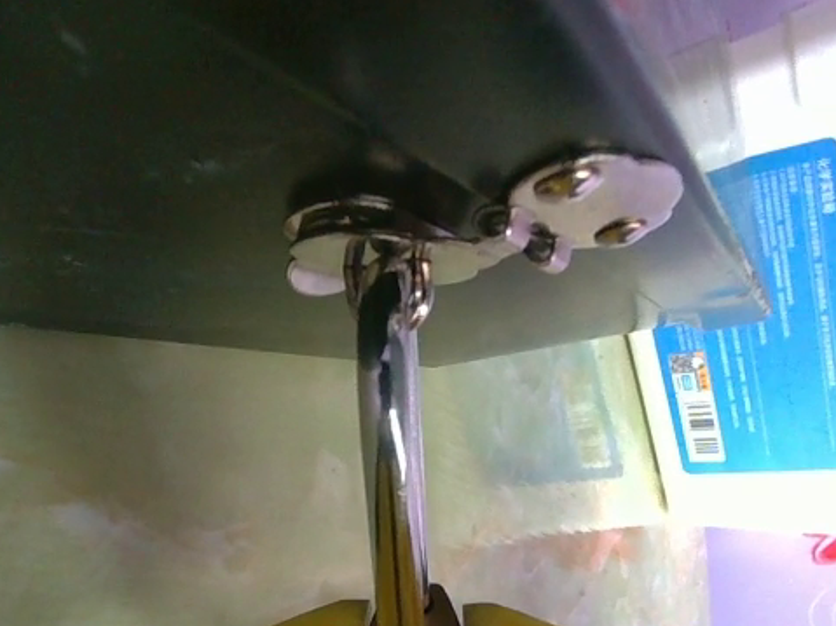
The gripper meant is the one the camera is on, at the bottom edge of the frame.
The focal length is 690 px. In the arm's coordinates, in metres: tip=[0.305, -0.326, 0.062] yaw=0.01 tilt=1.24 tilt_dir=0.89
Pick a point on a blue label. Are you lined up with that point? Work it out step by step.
Blue label: pixel (765, 396)
Where the gripper would land if lowered straight down: (184, 593)
Gap right in the image ~ 0.328 m
Gap up in the image ~ 0.112 m
Image right, in the arm's axes = (cos(yaw), sin(yaw)) = (cos(0.01), sin(0.01)) = (1.000, 0.010)
Image up, in the arm's axes = (-sin(yaw), cos(yaw)) = (-0.010, 1.000)
Move = gap right * image right + gap up * image up = 0.328 * (1.000, 0.010) + 0.112 * (-0.010, 1.000) = (0.327, 0.115) m
New position = tip + move = (0.305, -0.326) + (0.327, 0.115) = (0.632, -0.211) m
Length of the move = sqrt(0.327**2 + 0.115**2) = 0.347 m
Lined up (within 0.02 m)? 0.347 >= 0.02, so no
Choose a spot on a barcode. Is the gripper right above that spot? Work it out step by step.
Barcode: pixel (698, 410)
Where the gripper would land if lowered straight down: (184, 593)
Gap right in the image ~ 0.336 m
Gap up in the image ~ 0.110 m
Image right, in the arm's axes = (cos(yaw), sin(yaw)) = (cos(0.01), sin(0.01)) = (1.000, 0.010)
Image up, in the arm's axes = (-sin(yaw), cos(yaw)) = (-0.010, 1.000)
Move = gap right * image right + gap up * image up = 0.336 * (1.000, 0.010) + 0.110 * (-0.010, 1.000) = (0.335, 0.113) m
New position = tip + move = (0.305, -0.326) + (0.335, 0.113) = (0.640, -0.213) m
Length of the move = sqrt(0.335**2 + 0.113**2) = 0.354 m
Lined up (within 0.02 m)? 0.354 >= 0.02, so no
